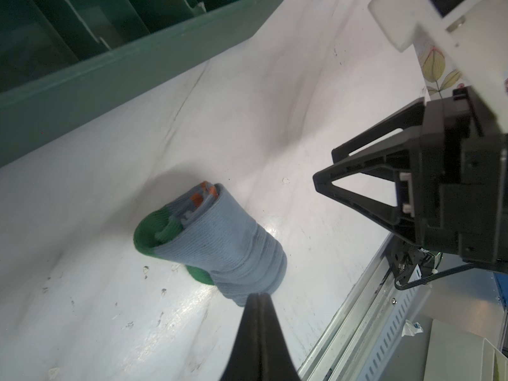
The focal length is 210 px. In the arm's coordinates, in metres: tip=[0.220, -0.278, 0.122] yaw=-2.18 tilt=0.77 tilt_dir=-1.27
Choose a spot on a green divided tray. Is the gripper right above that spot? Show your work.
Green divided tray: pixel (41, 97)
Where the gripper would land: (208, 272)
Offset right in the image ≈ -0.083 m
Offset up in the image ≈ 0.085 m
Image right, in the arm's axes = (cos(yaw), sin(yaw)) = (cos(-2.18), sin(-2.18)) = (-0.572, -0.820)
Image up, in the arm's axes = (-sin(yaw), cos(yaw)) = (0.820, -0.572)
Move = offset right * image right + offset up * image up = -0.083 * (-0.572, -0.820) + 0.085 * (0.820, -0.572) = (0.117, 0.019) m
Goal = tip + move = (0.220, -0.278) + (0.117, 0.019) = (0.337, -0.259) m
Length of the move = sqrt(0.117^2 + 0.019^2) = 0.119 m
Lined up (within 0.02 m)? 0.119 >= 0.02, so no
